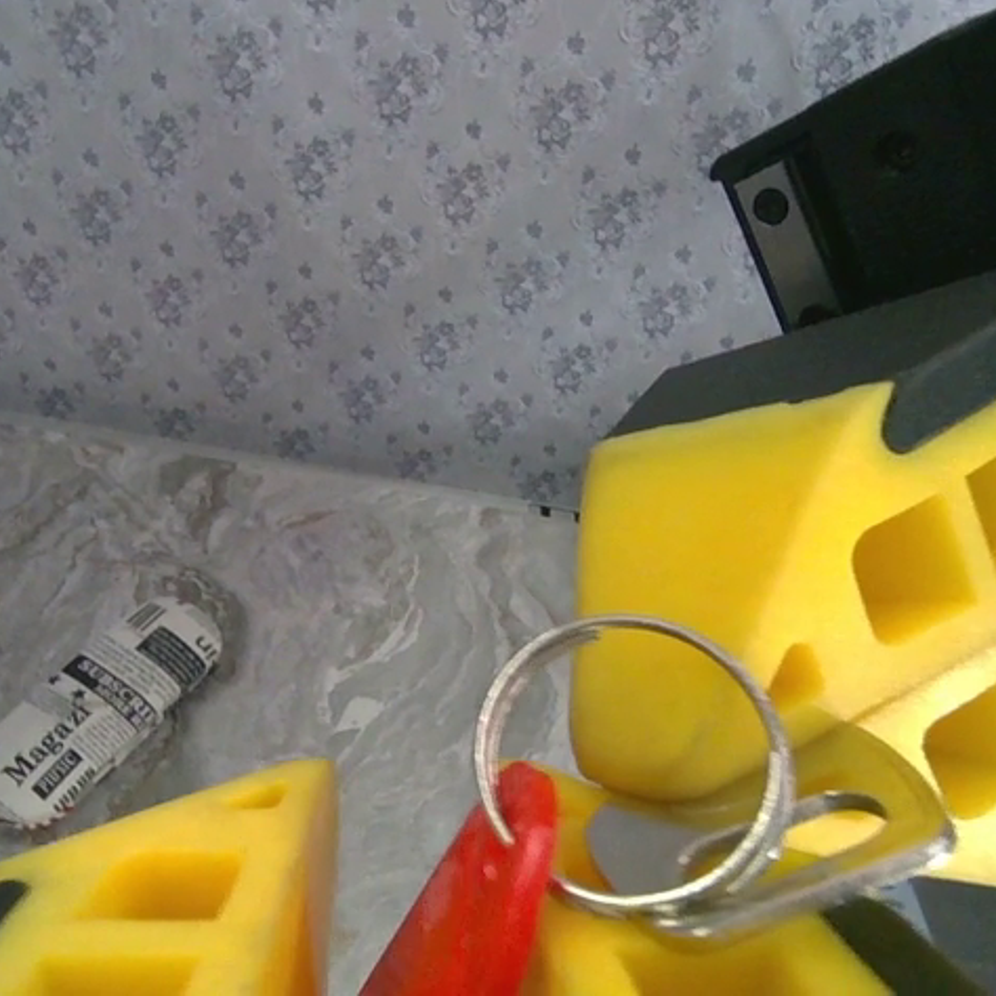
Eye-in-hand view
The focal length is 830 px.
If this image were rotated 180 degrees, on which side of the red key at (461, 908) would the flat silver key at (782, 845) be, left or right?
left

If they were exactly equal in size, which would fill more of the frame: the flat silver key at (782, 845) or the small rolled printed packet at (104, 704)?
the flat silver key

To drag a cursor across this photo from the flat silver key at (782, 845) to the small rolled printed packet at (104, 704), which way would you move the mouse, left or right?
left

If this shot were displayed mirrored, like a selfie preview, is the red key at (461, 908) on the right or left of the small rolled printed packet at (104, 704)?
left

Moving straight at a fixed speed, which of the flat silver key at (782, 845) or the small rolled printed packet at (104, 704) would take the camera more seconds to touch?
the small rolled printed packet

